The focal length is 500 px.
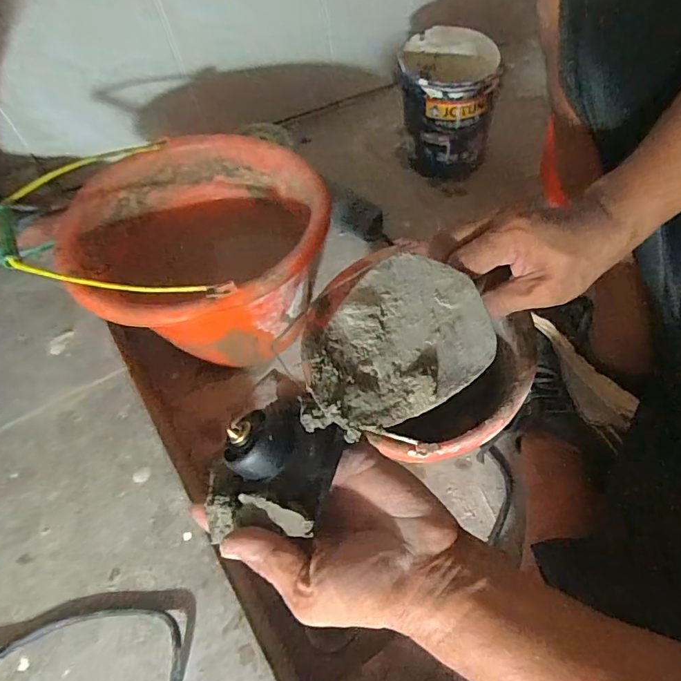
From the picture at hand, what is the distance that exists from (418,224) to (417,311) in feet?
1.764

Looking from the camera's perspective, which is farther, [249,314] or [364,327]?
[249,314]

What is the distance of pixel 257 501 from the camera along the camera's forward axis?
0.988 ft

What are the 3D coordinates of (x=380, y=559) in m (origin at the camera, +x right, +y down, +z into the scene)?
(0.023, 0.122, 0.268)

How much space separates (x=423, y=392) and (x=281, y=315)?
0.378 metres

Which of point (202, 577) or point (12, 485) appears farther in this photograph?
point (12, 485)

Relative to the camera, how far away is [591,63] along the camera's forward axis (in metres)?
0.444

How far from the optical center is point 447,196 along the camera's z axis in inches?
34.40

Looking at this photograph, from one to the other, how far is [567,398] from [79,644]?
1.703 feet

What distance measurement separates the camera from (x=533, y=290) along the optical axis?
1.178ft

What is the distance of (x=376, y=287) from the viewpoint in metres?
0.319

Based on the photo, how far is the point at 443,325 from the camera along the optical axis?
31.6cm

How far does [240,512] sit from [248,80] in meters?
0.803

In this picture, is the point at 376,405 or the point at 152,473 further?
the point at 152,473

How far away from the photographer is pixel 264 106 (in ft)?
3.104

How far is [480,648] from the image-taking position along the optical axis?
9.55 inches

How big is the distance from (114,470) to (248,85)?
2.218 feet

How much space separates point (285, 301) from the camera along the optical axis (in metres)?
0.627

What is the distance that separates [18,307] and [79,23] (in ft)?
1.281

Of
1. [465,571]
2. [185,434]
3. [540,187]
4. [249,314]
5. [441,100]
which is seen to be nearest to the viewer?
[465,571]

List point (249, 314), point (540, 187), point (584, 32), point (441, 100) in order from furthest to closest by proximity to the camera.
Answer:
1. point (540, 187)
2. point (441, 100)
3. point (249, 314)
4. point (584, 32)

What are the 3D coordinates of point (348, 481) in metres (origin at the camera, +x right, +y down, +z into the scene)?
(0.007, 0.089, 0.305)

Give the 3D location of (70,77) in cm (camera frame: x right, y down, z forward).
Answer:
(-37.2, -36.9, 80.4)
